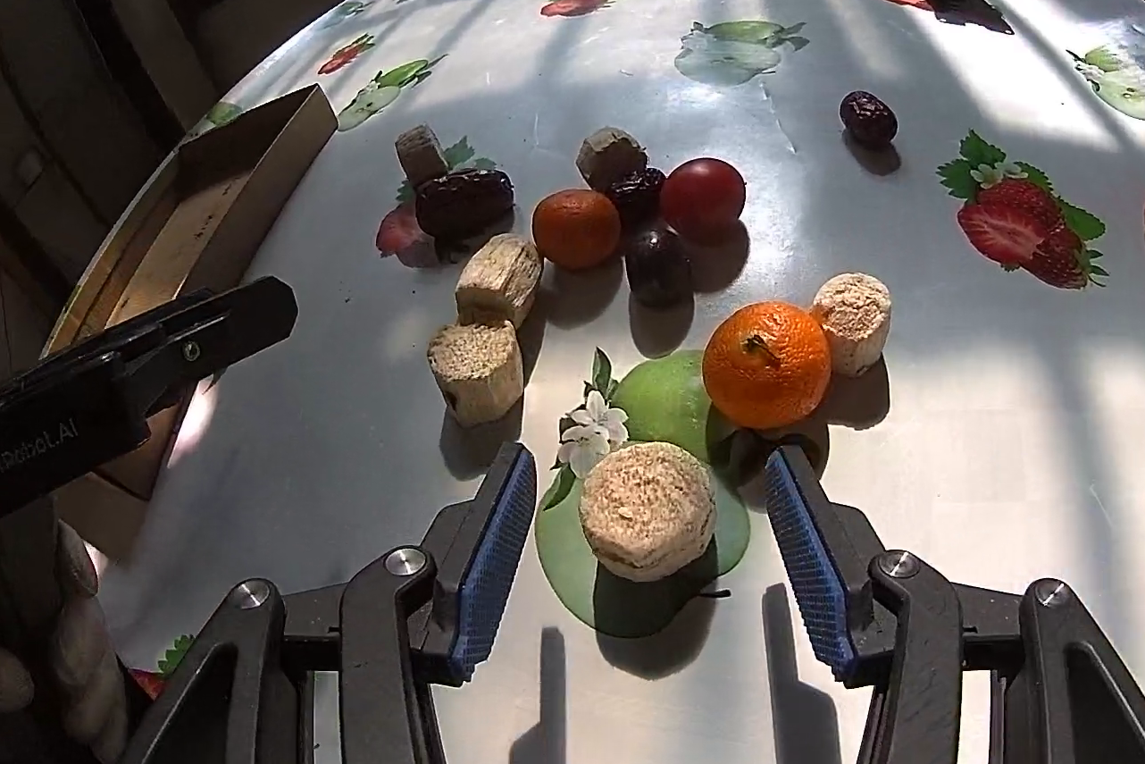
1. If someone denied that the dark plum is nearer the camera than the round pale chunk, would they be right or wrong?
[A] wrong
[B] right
[B] right
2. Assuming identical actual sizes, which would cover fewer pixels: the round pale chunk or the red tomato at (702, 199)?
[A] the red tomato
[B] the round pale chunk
[A] the red tomato
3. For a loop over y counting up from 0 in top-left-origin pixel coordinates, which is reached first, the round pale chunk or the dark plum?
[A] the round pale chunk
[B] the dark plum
[B] the dark plum
